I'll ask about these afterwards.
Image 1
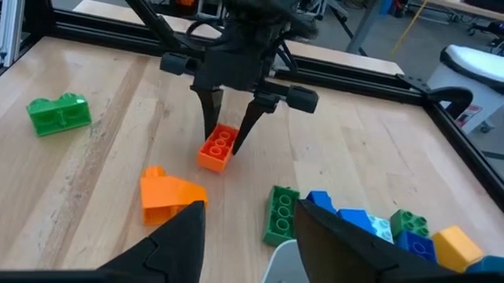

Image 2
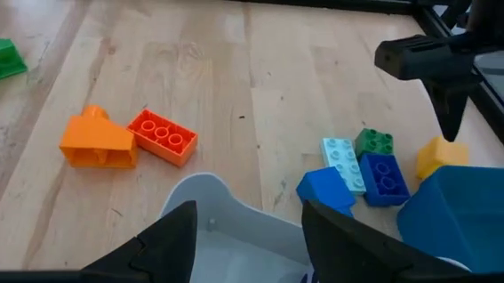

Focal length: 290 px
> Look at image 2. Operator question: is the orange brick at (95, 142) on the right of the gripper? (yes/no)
no
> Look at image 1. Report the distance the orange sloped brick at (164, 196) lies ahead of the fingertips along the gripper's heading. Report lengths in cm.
15.2
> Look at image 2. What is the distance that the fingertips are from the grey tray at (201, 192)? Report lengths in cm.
9.3
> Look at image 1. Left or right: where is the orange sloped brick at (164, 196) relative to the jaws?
left
